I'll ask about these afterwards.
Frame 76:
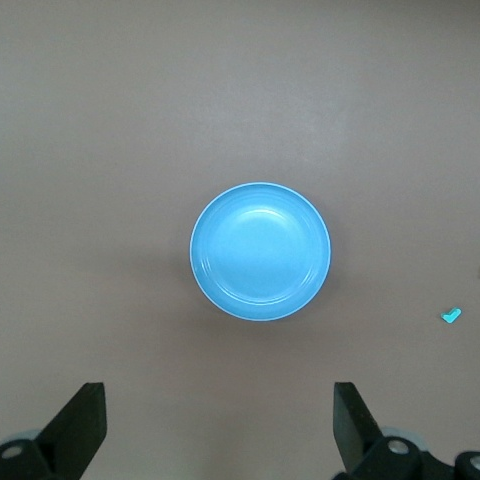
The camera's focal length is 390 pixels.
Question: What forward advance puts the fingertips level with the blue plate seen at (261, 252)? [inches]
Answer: 15.8

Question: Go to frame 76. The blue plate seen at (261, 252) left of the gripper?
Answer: No

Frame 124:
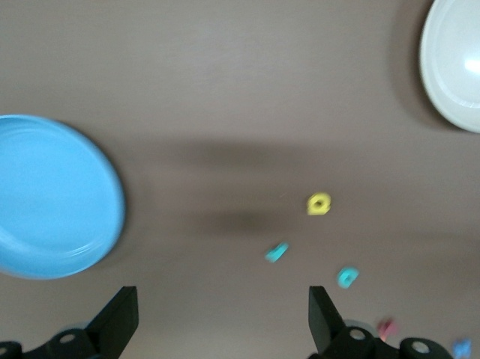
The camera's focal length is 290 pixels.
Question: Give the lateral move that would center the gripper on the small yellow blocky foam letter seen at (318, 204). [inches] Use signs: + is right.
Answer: 4.3

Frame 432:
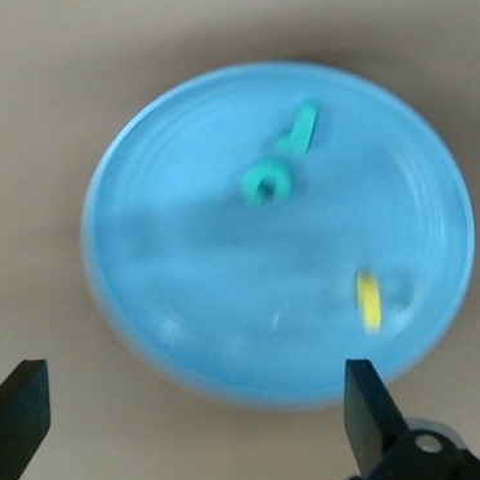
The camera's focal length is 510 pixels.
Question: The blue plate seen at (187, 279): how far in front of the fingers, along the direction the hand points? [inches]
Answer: 5.0

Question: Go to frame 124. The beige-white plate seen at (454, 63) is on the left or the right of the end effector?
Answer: right

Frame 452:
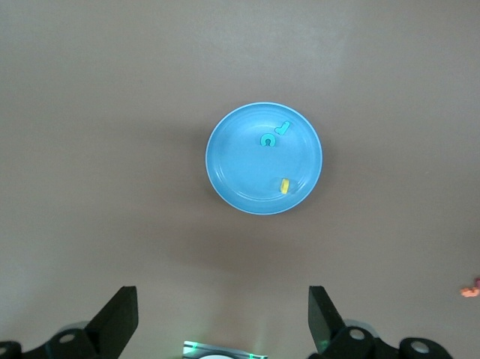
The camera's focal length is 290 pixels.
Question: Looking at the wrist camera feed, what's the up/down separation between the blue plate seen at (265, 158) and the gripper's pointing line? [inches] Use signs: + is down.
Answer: -2.9

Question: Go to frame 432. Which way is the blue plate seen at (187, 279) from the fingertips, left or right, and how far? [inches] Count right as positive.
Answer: -0.6

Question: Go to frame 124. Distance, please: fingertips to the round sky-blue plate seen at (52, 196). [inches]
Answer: 11.6

